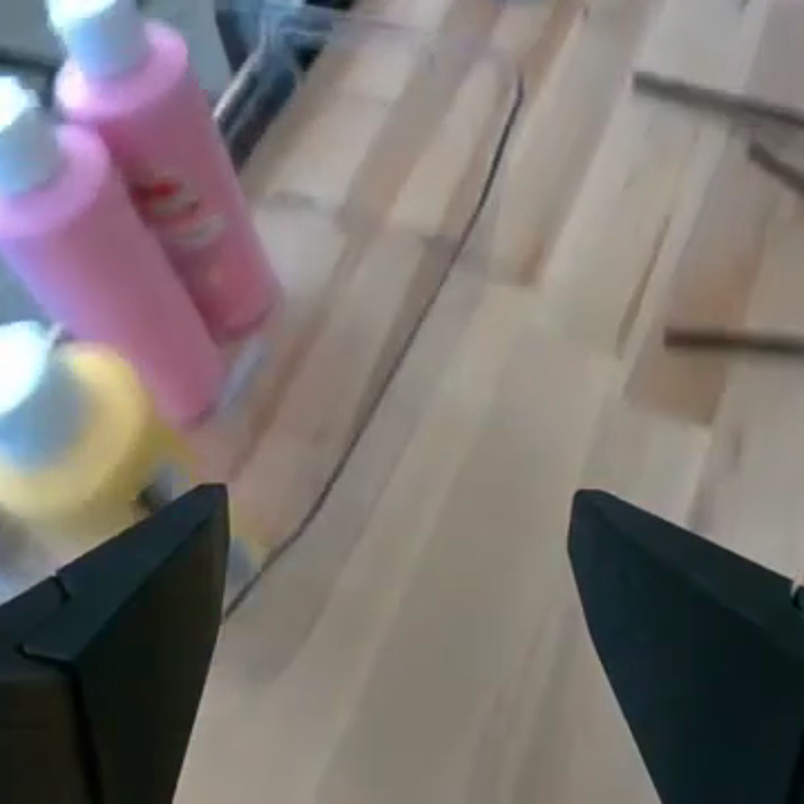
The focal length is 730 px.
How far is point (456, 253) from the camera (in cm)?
36.5
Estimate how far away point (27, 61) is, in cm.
198.6
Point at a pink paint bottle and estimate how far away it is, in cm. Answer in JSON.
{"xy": [48, 208], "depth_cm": 22.4}
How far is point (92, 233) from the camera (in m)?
0.23
